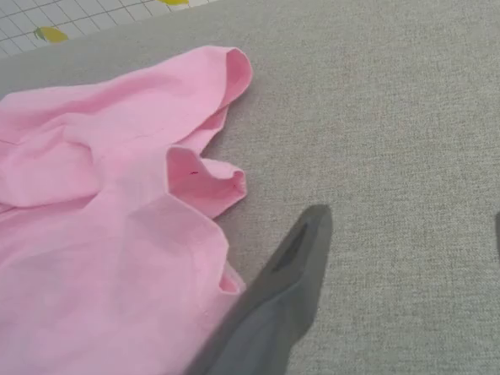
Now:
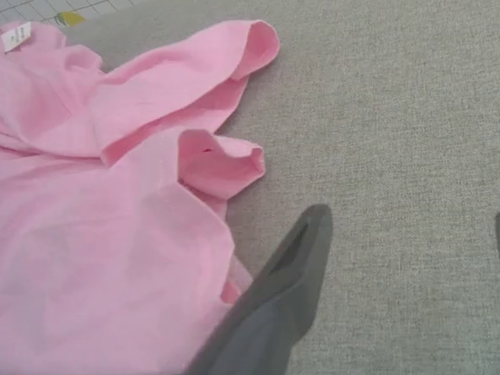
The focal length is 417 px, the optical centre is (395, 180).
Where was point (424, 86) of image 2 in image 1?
[393, 116]
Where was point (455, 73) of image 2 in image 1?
[422, 105]
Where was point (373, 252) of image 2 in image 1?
[340, 270]
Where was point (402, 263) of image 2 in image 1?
[367, 282]
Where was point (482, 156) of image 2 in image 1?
[444, 182]
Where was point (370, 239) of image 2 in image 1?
[338, 258]
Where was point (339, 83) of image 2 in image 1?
[314, 110]
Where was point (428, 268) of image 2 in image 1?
[391, 286]
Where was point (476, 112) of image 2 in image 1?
[440, 141]
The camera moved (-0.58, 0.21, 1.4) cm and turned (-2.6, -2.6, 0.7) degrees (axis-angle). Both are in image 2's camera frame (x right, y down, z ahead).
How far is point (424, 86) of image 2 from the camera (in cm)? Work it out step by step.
Match in image 1: (393, 116)
Lens distortion: small
Corrected for the turn = (393, 116) rotated by (2.6, 2.6, -0.7) degrees = (411, 96)
Shift in x = 411 - 424 = -13 px
Pixels from centre = 411 - 395 = 16 px
Depth = (focal length * move right - pixels from centre * move ahead) / shift = (417 * (-0.58) - 16 * 1.4) / (-13) = (-241.86 - 22.4) / (-13) = -264.26 / (-13) = 20.3 cm
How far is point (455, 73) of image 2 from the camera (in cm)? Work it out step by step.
Match in image 1: (422, 105)
Lens distortion: small
Corrected for the turn = (422, 105) rotated by (2.6, 2.6, -0.7) degrees = (440, 85)
Shift in x = 440 - 455 = -15 px
Pixels from centre = 440 - 395 = 45 px
Depth = (focal length * move right - pixels from centre * move ahead) / shift = (417 * (-0.58) - 45 * 1.4) / (-15) = (-241.86 - 63) / (-15) = -304.86 / (-15) = 20.3 cm
